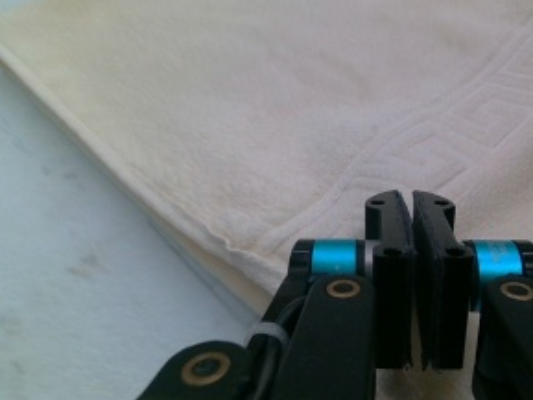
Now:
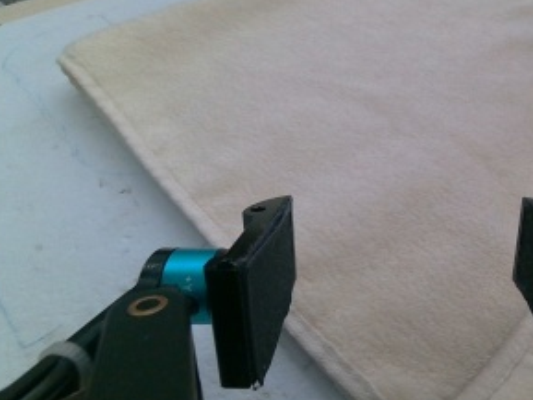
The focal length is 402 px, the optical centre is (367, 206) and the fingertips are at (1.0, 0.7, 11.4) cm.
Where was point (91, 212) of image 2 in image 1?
[36, 200]
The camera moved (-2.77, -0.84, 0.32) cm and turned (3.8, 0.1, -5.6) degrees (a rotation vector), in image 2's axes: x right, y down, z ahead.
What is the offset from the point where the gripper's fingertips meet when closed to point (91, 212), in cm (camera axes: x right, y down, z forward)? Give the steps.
Same point in image 1: (36, 200)
Lens distortion: small
Without the rotation = (36, 200) rotated by (-3.8, -0.1, 5.6) degrees = (36, 194)
Shift in x = 36 - 91 = -55 px
Pixels from centre = 36 - 367 = -331 px
Depth = (focal length * move right - pixels from centre * move ahead) / shift = (402 * (-2.77) - (-331) * 0.32) / (-55) = (-1113.54 - (-105.92)) / (-55) = -1007.62 / (-55) = 18.3 cm
Right of the camera = (x - centre x) * depth / focal length = (91 - 367) * 18.3 / 402 = -12.6 cm
Down from the camera = (y - centre y) * depth / focal length = (212 - 206) * 18.3 / 402 = 0.3 cm
From the fingertips = (right, down, depth) - fingertips = (-12.6, 0.3, 18.3) - (1.0, 0.7, 11.4) = (-13.6, -0.4, 6.9) cm
If I closed now, would that point be between the fingertips? no
